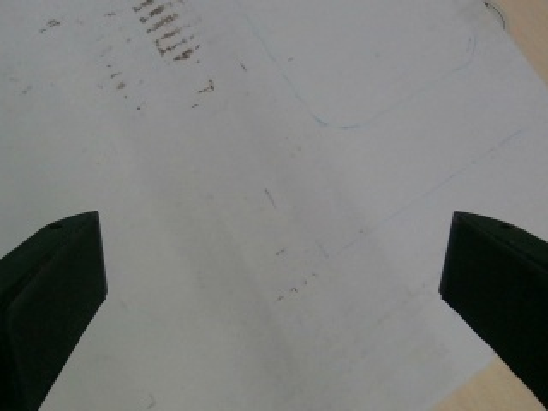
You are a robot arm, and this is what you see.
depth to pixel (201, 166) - 0.267 m
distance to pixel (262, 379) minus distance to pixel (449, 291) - 0.145 m
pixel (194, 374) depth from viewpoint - 0.235 m
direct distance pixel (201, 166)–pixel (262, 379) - 0.151 m
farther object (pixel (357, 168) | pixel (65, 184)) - Pixel (357, 168)
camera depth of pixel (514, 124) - 0.325 m
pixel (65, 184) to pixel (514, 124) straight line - 0.355 m
